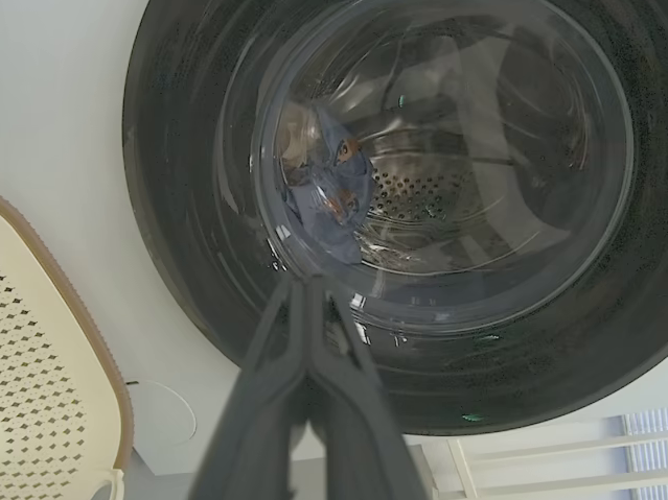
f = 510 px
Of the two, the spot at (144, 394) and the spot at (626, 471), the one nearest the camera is the spot at (144, 394).
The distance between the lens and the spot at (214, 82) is 0.343 m.
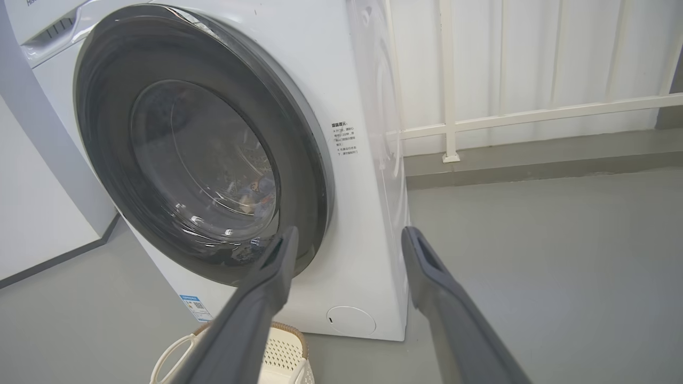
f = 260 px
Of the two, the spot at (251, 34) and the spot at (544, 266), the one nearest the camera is the spot at (251, 34).
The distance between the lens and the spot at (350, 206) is 0.388 m.
